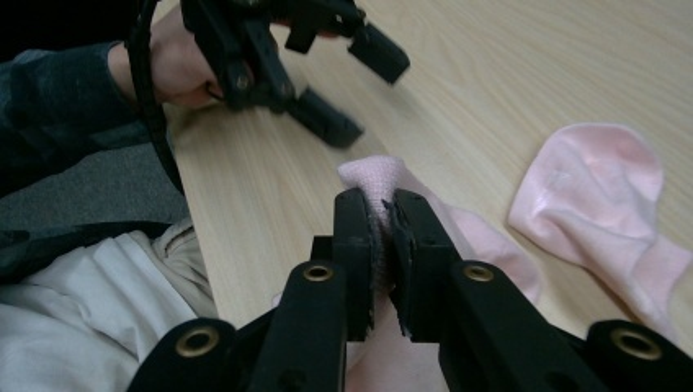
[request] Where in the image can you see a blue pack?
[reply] I'd need a view that shows the blue pack, and this one doesn't.
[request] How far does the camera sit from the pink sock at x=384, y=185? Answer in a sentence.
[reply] By my estimate, the pink sock at x=384, y=185 is 10.2 cm from the camera.
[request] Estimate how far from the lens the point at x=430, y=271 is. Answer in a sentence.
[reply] The camera depth at the point at x=430, y=271 is 7.6 cm.
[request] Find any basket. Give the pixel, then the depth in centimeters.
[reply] The camera can't see the basket from here.
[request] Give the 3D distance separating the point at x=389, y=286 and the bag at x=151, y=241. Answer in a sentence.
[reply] I can't find the bag in this picture.
